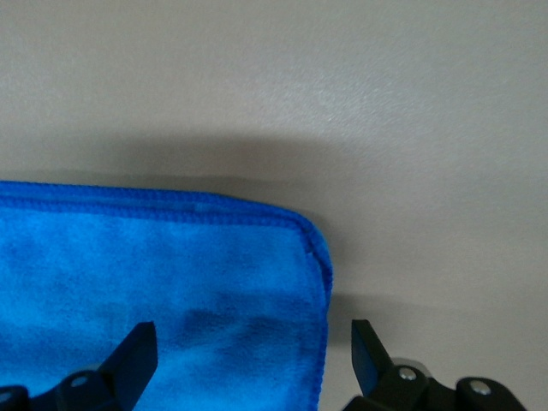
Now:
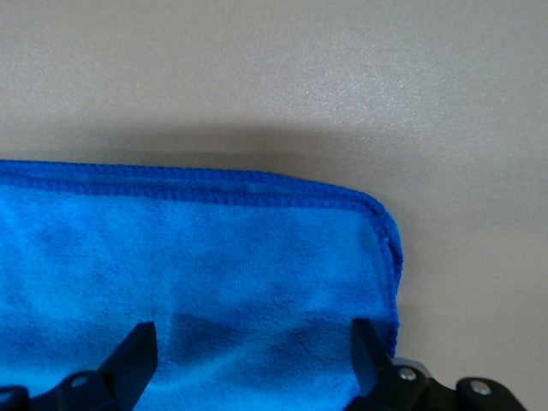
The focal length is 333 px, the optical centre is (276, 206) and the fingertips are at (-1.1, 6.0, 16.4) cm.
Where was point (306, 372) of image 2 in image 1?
[249, 373]
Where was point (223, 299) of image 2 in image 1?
[174, 306]
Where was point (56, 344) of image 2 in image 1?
[18, 350]
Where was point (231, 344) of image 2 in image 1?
[180, 348]
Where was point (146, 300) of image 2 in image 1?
[105, 308]
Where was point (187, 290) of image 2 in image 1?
[142, 299]
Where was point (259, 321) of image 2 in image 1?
[206, 326]
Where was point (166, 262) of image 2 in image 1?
[122, 273]
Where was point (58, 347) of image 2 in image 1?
[21, 352]
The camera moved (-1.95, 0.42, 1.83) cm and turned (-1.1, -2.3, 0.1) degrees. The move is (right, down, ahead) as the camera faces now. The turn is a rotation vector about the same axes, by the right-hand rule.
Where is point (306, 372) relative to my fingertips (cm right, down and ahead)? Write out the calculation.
In image 1: (249, 373)
Lens distortion: small
With the camera's turn undone = (249, 373) rotated by (1.1, 2.3, -0.1) degrees = (263, 365)
Disparity in x = 263 - 306 = -43 px
Pixels from centre = 263 - 276 = -13 px
Depth = (focal length * move right - pixels from centre * move ahead) / disparity = (333 * (-1.95) - (-13) * 1.83) / (-43) = (-649.35 - (-23.79)) / (-43) = -625.56 / (-43) = 14.5 cm
Right of the camera = (x - centre x) * depth / focal length = (306 - 276) * 14.5 / 333 = 1.3 cm
Down from the camera = (y - centre y) * depth / focal length = (372 - 206) * 14.5 / 333 = 7.2 cm
Offset = (right, down, depth) - fingertips = (1.3, 7.2, 14.5) - (-1.1, 6.0, 16.4) = (2.4, 1.2, -1.9) cm
Between the fingers? maybe
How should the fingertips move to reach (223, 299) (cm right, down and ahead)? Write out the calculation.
In image 1: (174, 306)
Lens distortion: small
With the camera's turn undone = (174, 306) rotated by (1.1, 2.3, -0.1) degrees = (189, 298)
Disparity in x = 189 - 223 = -34 px
Pixels from centre = 189 - 276 = -87 px
Depth = (focal length * move right - pixels from centre * move ahead) / disparity = (333 * (-1.95) - (-87) * 1.83) / (-34) = (-649.35 - (-159.21)) / (-34) = -490.14 / (-34) = 14.4 cm
Right of the camera = (x - centre x) * depth / focal length = (223 - 276) * 14.4 / 333 = -2.3 cm
Down from the camera = (y - centre y) * depth / focal length = (299 - 206) * 14.4 / 333 = 4.0 cm
Offset = (right, down, depth) - fingertips = (-2.3, 4.0, 14.4) - (-1.1, 6.0, 16.4) = (-1.2, -2.0, -2.0) cm
Between the fingers? no
